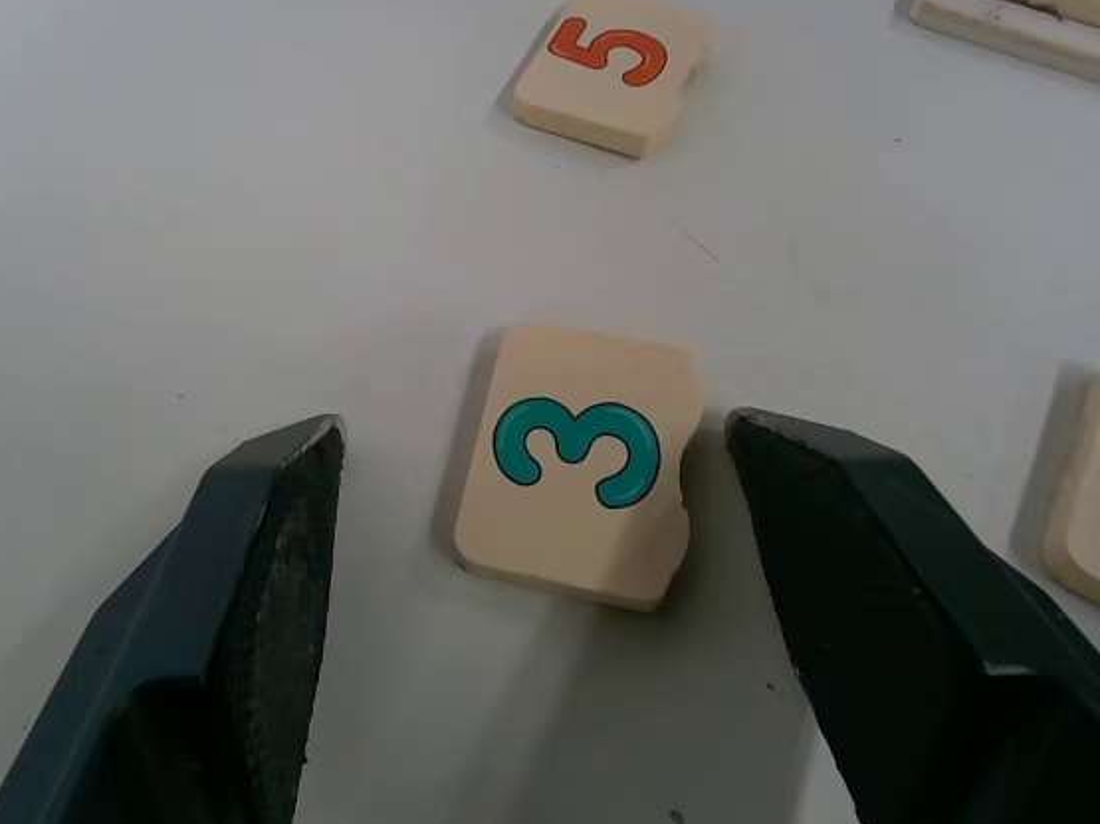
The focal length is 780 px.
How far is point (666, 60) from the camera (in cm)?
13.6
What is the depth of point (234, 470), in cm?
7.1
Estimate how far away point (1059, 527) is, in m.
0.095
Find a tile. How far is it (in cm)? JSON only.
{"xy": [573, 508], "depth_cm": 9.6}
